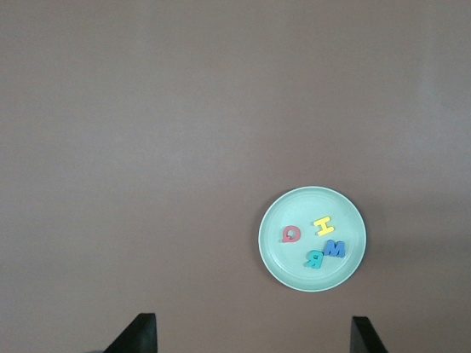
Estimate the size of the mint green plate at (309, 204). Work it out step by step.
Actual size ≈ 20.0 cm
Opposite edges: (258, 239), (365, 239)
Size in pixels = 365 - 258 = 107 px
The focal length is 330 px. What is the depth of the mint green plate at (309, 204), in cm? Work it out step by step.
Depth = focal length × actual size / size in pixels = 330 × 20.0 / 107 = 61.7 cm
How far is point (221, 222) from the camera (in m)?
0.638
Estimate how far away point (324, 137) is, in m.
0.621
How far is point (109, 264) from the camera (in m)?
0.648
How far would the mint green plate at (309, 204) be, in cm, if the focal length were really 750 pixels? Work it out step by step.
Depth = focal length × actual size / size in pixels = 750 × 20.0 / 107 = 140.2 cm
